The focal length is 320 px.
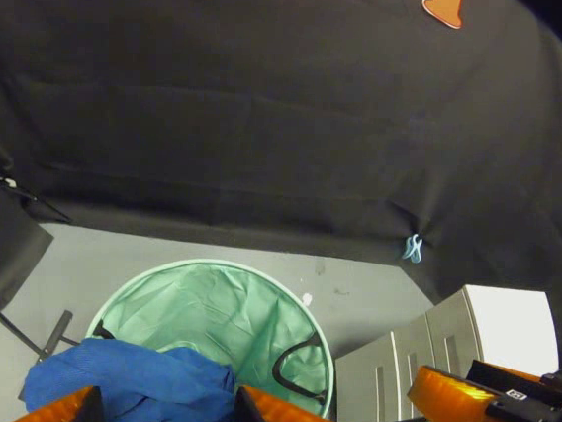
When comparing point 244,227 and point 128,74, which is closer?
point 128,74

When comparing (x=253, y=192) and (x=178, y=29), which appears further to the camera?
(x=253, y=192)

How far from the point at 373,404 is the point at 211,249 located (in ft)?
2.49

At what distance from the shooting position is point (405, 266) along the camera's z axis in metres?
1.24

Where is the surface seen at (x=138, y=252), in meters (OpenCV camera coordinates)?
(-0.466, 0.149, 0.951)

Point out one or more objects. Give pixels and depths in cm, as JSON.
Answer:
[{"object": "grey floor", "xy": [93, 267], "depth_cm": 85.2}, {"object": "small clip", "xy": [412, 247], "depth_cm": 113.7}]

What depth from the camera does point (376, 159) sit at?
88.4cm

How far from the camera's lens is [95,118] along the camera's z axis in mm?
649

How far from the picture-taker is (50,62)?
500 millimetres

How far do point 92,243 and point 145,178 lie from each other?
0.34m

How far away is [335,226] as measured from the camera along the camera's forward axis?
43.30 inches

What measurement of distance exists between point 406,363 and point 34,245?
3.847 feet

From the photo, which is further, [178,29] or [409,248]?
[409,248]

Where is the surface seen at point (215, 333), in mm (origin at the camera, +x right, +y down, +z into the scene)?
(-132, 300, 628)

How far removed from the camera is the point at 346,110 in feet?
2.50

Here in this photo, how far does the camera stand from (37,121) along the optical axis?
602 millimetres

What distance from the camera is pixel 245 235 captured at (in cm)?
107.0

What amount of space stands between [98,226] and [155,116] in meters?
0.51
